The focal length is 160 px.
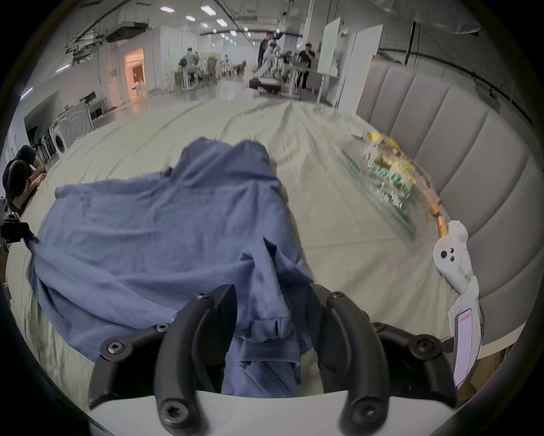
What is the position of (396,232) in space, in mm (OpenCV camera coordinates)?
(206, 23, 214)

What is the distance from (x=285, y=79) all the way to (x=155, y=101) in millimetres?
3689

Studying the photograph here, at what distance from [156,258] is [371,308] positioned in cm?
25.6

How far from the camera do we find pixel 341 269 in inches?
6.76

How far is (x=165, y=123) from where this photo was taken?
0.389 m

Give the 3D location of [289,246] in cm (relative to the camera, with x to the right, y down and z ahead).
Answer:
(1.9, 3.0, 17.0)

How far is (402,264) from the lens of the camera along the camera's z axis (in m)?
0.179

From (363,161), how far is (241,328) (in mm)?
377

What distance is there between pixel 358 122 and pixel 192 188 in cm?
71.8

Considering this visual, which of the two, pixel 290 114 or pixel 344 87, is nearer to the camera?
pixel 290 114

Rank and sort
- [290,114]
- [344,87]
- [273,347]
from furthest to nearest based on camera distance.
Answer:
[344,87]
[290,114]
[273,347]

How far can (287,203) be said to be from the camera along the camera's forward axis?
0.736 ft

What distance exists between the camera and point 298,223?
0.205 meters

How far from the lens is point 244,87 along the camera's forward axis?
3308mm

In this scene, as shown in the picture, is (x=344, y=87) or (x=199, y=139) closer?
(x=199, y=139)

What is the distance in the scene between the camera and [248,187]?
21.5cm

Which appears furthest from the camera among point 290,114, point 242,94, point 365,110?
point 242,94

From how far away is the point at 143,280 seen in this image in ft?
0.507

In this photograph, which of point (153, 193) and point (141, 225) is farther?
point (153, 193)

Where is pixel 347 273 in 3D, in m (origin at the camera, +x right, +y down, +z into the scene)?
(0.089, 0.065, 0.169)

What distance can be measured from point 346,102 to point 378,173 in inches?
111.41

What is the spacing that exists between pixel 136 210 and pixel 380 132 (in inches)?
32.16

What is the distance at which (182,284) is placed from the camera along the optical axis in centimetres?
16.8
